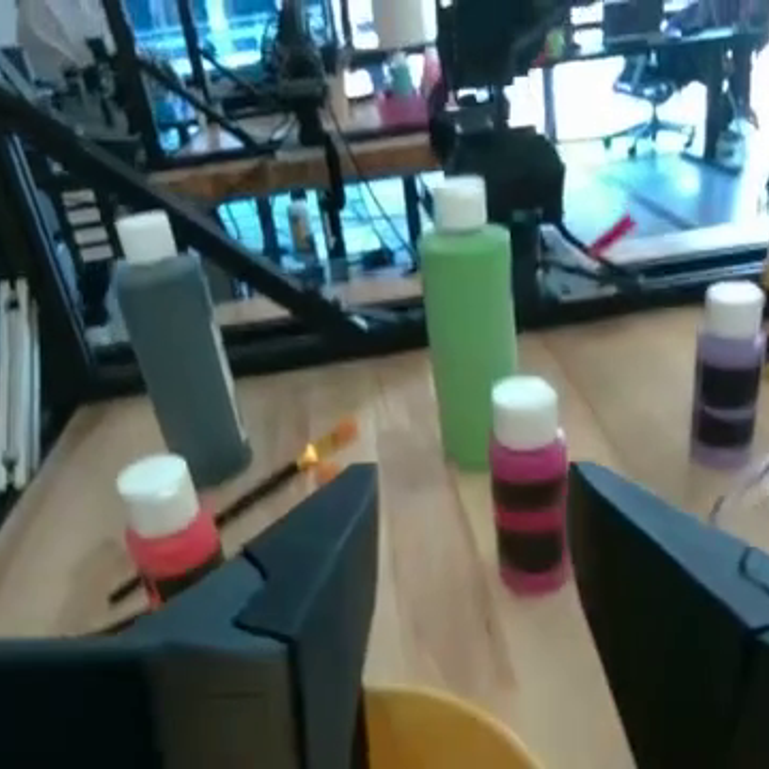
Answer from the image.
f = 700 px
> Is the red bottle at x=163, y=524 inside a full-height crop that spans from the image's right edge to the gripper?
no
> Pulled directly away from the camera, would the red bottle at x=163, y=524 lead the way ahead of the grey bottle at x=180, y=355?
no
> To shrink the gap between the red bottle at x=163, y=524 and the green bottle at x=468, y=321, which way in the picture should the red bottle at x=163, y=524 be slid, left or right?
right
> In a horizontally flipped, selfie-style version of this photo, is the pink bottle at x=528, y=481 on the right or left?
left
